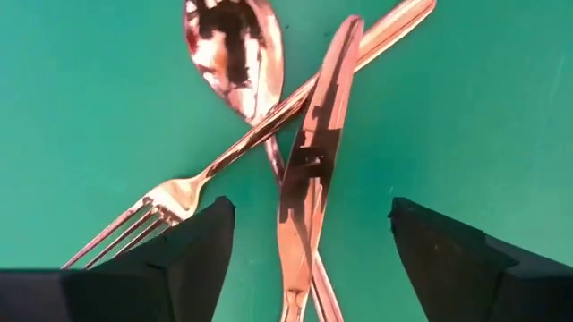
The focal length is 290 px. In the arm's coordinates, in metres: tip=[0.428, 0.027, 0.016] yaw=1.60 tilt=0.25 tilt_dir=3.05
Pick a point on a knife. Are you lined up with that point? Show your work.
Knife: pixel (305, 188)
Where the gripper would land: (313, 208)
Gap right in the picture ≈ -0.003 m
Gap up in the picture ≈ 0.009 m
Picture right, in the arm's axes = (cos(yaw), sin(yaw)) = (cos(1.60), sin(1.60)) = (-0.029, 1.000)
Picture up, in the arm's axes = (-sin(yaw), cos(yaw)) = (-1.000, -0.029)
Move = gap right × picture right + gap up × picture up = -0.003 × (-0.029, 1.000) + 0.009 × (-1.000, -0.029) = (-0.009, -0.003) m
Target = tip + move = (0.428, 0.027) + (-0.009, -0.003) = (0.419, 0.024) m
Length of the move = √((-0.009)² + (-0.003)²) = 0.009 m
Lined up (within 0.02 m)? 0.009 < 0.02, so yes
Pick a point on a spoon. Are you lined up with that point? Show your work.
Spoon: pixel (234, 35)
Where the gripper would land: (313, 208)
Gap right in the picture ≈ -0.030 m
Gap up in the picture ≈ 0.069 m
Picture right, in the arm's axes = (cos(yaw), sin(yaw)) = (cos(1.60), sin(1.60)) = (-0.029, 1.000)
Picture up, in the arm's axes = (-sin(yaw), cos(yaw)) = (-1.000, -0.029)
Move = gap right × picture right + gap up × picture up = -0.030 × (-0.029, 1.000) + 0.069 × (-1.000, -0.029) = (-0.068, -0.032) m
Target = tip + move = (0.428, 0.027) + (-0.068, -0.032) = (0.360, -0.005) m
Length of the move = √((-0.068)² + (-0.032)²) = 0.075 m
Lined up (within 0.02 m)? 0.075 ≥ 0.02, so no
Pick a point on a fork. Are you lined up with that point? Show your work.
Fork: pixel (170, 201)
Where the gripper would land: (313, 208)
Gap right in the picture ≈ -0.060 m
Gap up in the picture ≈ 0.002 m
Picture right, in the arm's axes = (cos(yaw), sin(yaw)) = (cos(1.60), sin(1.60)) = (-0.029, 1.000)
Picture up, in the arm's axes = (-sin(yaw), cos(yaw)) = (-1.000, -0.029)
Move = gap right × picture right + gap up × picture up = -0.060 × (-0.029, 1.000) + 0.002 × (-1.000, -0.029) = (0.000, -0.060) m
Target = tip + move = (0.428, 0.027) + (0.000, -0.060) = (0.428, -0.033) m
Length of the move = √(0.000² + (-0.060)²) = 0.060 m
Lined up (within 0.02 m)? 0.060 ≥ 0.02, so no
